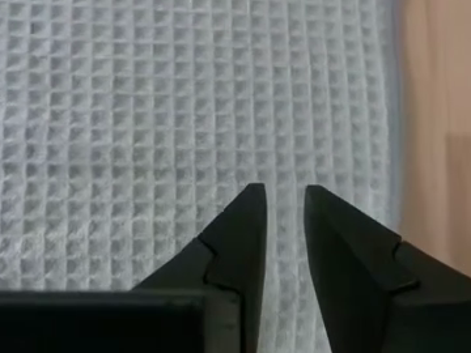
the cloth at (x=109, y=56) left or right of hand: left
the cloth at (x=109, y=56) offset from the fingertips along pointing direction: 62 mm
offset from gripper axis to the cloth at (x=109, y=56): left 62 mm, then up 30 mm
